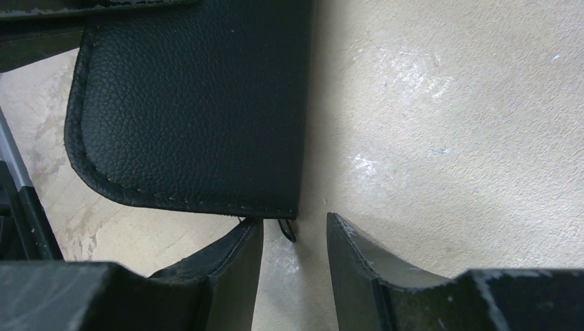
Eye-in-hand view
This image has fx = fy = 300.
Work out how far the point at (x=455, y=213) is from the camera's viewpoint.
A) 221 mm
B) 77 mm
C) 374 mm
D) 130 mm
D

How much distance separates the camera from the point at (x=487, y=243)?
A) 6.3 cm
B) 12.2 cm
B

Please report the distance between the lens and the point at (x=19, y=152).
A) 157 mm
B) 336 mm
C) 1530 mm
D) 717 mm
B

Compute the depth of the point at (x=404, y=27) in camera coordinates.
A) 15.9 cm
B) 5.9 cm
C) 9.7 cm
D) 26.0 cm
A

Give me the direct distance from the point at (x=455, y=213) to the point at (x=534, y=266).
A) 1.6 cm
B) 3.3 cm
B

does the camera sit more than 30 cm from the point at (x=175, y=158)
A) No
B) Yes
A

